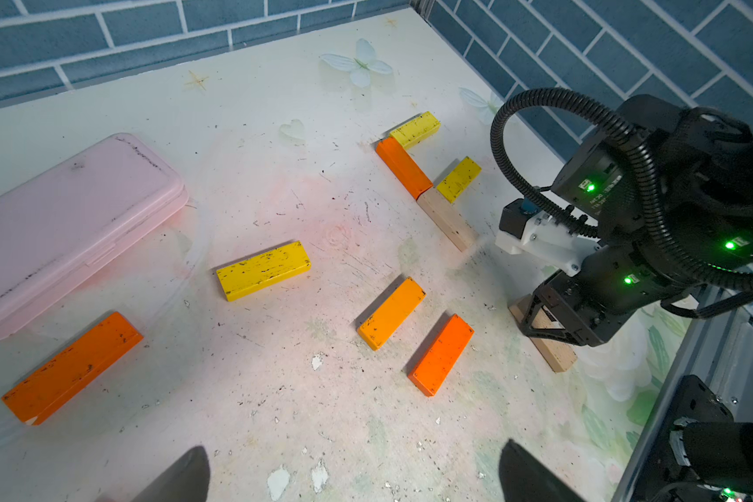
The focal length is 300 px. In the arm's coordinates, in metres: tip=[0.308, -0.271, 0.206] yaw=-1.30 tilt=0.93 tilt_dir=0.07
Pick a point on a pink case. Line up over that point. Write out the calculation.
Pink case: at (34, 243)
Spot straight below the gripper: (299, 433)
Offset right in the image ≈ -0.228 m
Offset up in the image ≈ 0.134 m
Image right, in the arm's axes = (cos(yaw), sin(yaw)) = (cos(-1.30), sin(-1.30)) = (0.267, -0.964)
Image up, in the arm's axes = (-sin(yaw), cos(yaw)) = (0.964, 0.267)
Move = offset right × image right + offset up × image up = -0.228 × (0.267, -0.964) + 0.134 × (0.964, 0.267) = (0.068, 0.256) m
Target = tip + move = (0.308, -0.271) + (0.068, 0.256) = (0.376, -0.015) m
Distance to move = √(0.068² + 0.256²) = 0.265 m
Lined up already (within 0.02 m)? 0.265 ≥ 0.02, so no
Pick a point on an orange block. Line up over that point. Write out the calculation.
Orange block: at (60, 379)
Spot straight below the gripper: (299, 433)
Offset right in the image ≈ -0.187 m
Offset up in the image ≈ 0.037 m
Image right, in the arm's axes = (cos(yaw), sin(yaw)) = (cos(-1.30), sin(-1.30)) = (0.267, -0.964)
Image up, in the arm's axes = (-sin(yaw), cos(yaw)) = (0.964, 0.267)
Move = offset right × image right + offset up × image up = -0.187 × (0.267, -0.964) + 0.037 × (0.964, 0.267) = (-0.014, 0.190) m
Target = tip + move = (0.308, -0.271) + (-0.014, 0.190) = (0.294, -0.081) m
Distance to move = √((-0.014)² + 0.190²) = 0.191 m
Lined up already (within 0.02 m)? 0.191 ≥ 0.02, so no
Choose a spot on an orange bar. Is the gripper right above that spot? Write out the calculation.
Orange bar: at (391, 151)
Spot straight below the gripper: (299, 433)
Offset right in the image ≈ 0.096 m
Offset up in the image ≈ 0.315 m
Image right, in the arm's axes = (cos(yaw), sin(yaw)) = (cos(-1.30), sin(-1.30)) = (0.267, -0.964)
Image up, in the arm's axes = (-sin(yaw), cos(yaw)) = (0.964, 0.267)
Move = offset right × image right + offset up × image up = 0.096 × (0.267, -0.964) + 0.315 × (0.964, 0.267) = (0.329, -0.008) m
Target = tip + move = (0.308, -0.271) + (0.329, -0.008) = (0.637, -0.279) m
Distance to move = √(0.329² + (-0.008)²) = 0.329 m
Lined up (within 0.02 m)? 0.329 ≥ 0.02, so no
